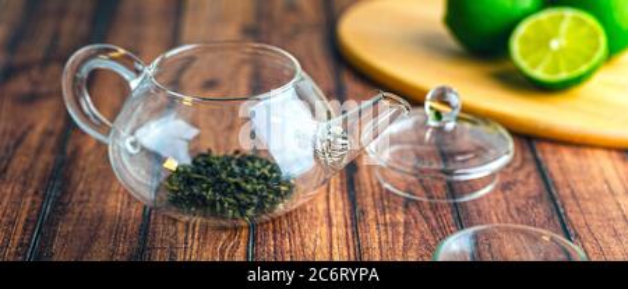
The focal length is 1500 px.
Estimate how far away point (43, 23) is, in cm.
92.2
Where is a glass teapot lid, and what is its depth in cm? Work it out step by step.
Position in the image: (441, 151)
Edge pixels: (371, 157), (512, 145)
Size in pixels = √((512 − 371)² + (157 − 145)²) = 142 px
Actual size ≈ 7.0 cm
Depth = focal length × actual size ÷ size in pixels = 1500 × 7.0 ÷ 142 = 73.9 cm
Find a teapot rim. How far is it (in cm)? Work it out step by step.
Position in the image: (226, 45)
Edge pixels: (147, 71), (302, 70)
Size in pixels = √((302 − 147)² + (71 − 70)²) = 155 px
Actual size ≈ 7.0 cm
Depth = focal length × actual size ÷ size in pixels = 1500 × 7.0 ÷ 155 = 67.7 cm
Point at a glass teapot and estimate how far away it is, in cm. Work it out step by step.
Position in the image: (222, 129)
Edge pixels: (69, 109), (376, 137)
Size in pixels = √((376 − 69)² + (137 − 109)²) = 308 px
Actual size ≈ 13.8 cm
Depth = focal length × actual size ÷ size in pixels = 1500 × 13.8 ÷ 308 = 67.2 cm
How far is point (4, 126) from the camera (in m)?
0.78
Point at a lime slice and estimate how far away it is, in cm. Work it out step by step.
Position in the image: (558, 48)
Edge pixels: (511, 52), (606, 42)
Size in pixels = √((606 − 511)² + (52 − 42)²) = 96 px
Actual size ≈ 5.0 cm
Depth = focal length × actual size ÷ size in pixels = 1500 × 5.0 ÷ 96 = 78.1 cm
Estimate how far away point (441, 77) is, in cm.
81.8
